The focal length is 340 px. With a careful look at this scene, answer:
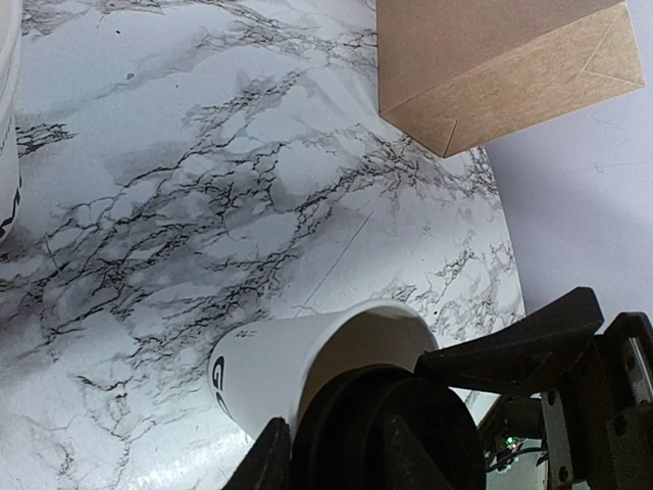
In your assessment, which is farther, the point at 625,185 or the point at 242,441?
the point at 625,185

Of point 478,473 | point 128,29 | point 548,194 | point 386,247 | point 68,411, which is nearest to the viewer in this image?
point 478,473

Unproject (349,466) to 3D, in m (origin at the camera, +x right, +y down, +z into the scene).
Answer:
(0.004, 0.057, 0.080)

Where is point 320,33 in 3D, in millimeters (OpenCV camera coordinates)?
(-12, -221, 301)

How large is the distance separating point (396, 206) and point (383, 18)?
0.254 metres

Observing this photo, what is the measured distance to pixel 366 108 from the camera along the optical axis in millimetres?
324

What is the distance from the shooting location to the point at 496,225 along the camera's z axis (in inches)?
19.25

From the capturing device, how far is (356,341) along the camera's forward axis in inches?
6.25

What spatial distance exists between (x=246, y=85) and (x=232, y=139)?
0.051m

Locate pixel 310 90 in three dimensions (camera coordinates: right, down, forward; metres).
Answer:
(-0.019, -0.140, 0.278)

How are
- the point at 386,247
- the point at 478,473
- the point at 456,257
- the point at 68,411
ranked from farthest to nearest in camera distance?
the point at 456,257, the point at 386,247, the point at 68,411, the point at 478,473

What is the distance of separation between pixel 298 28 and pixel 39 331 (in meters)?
0.319

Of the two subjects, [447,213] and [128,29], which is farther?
[447,213]

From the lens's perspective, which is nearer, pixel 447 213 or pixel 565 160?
pixel 447 213

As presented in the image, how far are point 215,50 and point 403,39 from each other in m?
0.213

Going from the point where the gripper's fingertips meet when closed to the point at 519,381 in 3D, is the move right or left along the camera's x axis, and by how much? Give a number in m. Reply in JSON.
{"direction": "right", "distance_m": 0.086}

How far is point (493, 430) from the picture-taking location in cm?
40.6

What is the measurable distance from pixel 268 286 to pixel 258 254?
0.022m

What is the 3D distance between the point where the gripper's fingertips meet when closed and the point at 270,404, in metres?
0.027

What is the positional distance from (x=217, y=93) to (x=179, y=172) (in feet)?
0.227

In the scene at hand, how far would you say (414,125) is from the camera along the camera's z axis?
1.124 ft

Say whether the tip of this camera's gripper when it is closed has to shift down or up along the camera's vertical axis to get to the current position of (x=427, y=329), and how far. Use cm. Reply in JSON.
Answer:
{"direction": "up", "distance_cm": 1.9}

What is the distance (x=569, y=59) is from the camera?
0.211 meters

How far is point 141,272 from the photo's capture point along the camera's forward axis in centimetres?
17.2

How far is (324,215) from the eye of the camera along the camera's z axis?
0.266 meters

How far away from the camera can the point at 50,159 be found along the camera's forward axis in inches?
5.60

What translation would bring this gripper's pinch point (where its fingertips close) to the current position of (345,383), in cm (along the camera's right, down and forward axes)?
(0.3, -1.2, 1.0)
